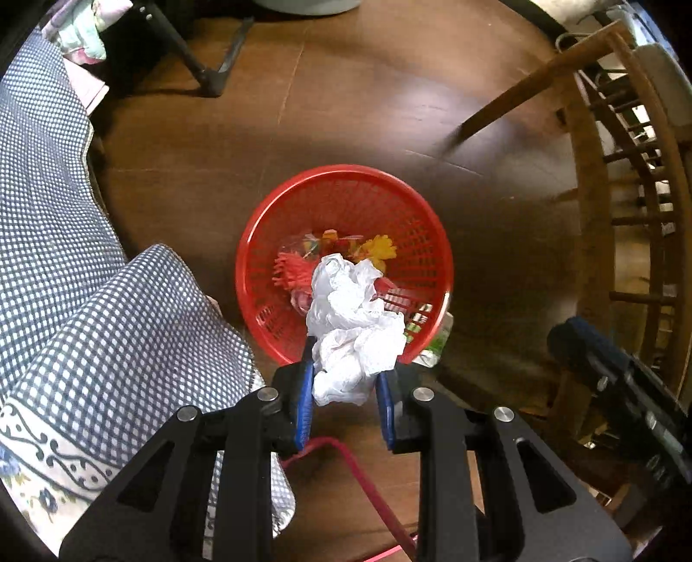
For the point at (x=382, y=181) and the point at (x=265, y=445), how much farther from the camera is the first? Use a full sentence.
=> Measured from the camera, the point at (x=382, y=181) sits behind the point at (x=265, y=445) by 18.5 cm.
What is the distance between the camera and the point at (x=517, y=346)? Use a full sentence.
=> Seen from the camera, the point at (x=517, y=346) lies at a depth of 50.7 cm.
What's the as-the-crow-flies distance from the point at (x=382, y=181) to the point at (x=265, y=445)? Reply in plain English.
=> Straight-line distance, the point at (x=382, y=181) to the point at (x=265, y=445): 23.9 cm.
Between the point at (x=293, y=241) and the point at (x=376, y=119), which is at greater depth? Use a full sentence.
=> As for the point at (x=293, y=241) and the point at (x=376, y=119), the farther away is the point at (x=376, y=119).
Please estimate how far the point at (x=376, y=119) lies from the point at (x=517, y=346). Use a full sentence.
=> As the crow flies, the point at (x=376, y=119) to the point at (x=517, y=346) is 56.8 cm.
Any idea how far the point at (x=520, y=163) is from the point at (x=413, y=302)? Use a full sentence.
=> The real-world distance between the point at (x=520, y=163) and the point at (x=413, y=302) is approximately 50.5 cm.
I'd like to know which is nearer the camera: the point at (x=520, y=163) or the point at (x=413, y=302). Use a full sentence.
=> Between the point at (x=520, y=163) and the point at (x=413, y=302), the one closer to the camera is the point at (x=413, y=302).
